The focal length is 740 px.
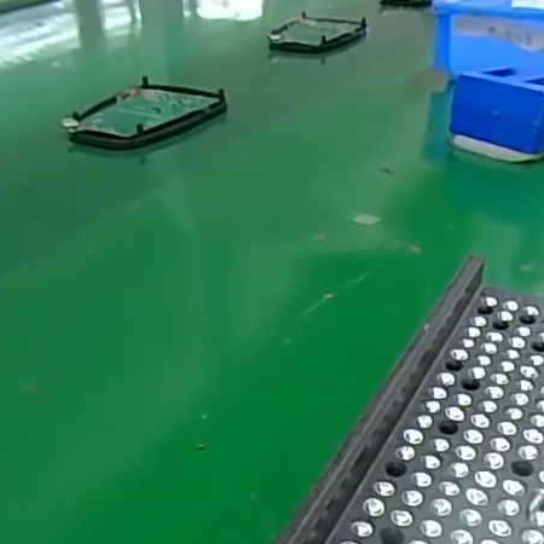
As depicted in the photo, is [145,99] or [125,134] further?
[145,99]

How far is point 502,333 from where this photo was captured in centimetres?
20.1

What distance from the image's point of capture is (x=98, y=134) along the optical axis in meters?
0.398

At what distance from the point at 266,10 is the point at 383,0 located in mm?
309

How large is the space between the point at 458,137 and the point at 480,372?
8.45 inches

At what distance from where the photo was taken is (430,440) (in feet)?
0.539

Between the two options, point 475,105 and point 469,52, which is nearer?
point 475,105

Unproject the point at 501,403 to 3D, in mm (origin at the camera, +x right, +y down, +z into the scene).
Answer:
(55, 31, 175)

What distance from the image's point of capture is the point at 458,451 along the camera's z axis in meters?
0.161

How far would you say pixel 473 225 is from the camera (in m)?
0.632

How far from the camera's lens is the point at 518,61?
0.456m

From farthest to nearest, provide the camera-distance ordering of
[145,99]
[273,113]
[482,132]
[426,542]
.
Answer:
[273,113] > [145,99] > [482,132] > [426,542]

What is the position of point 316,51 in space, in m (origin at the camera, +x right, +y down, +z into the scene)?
(0.034, -0.167, 0.577)

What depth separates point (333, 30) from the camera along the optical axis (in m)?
0.624

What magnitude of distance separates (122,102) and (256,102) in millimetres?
205

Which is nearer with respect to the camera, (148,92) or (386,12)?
(148,92)

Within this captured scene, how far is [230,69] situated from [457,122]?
288mm

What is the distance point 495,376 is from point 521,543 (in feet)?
0.175

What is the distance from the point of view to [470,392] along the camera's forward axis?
0.585ft

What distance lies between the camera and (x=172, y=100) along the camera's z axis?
1.449 ft

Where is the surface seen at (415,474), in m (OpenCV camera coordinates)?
(0.030, 0.043, 0.155)

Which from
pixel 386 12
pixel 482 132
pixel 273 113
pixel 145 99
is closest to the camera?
pixel 482 132

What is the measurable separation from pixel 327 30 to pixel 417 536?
54.9 centimetres
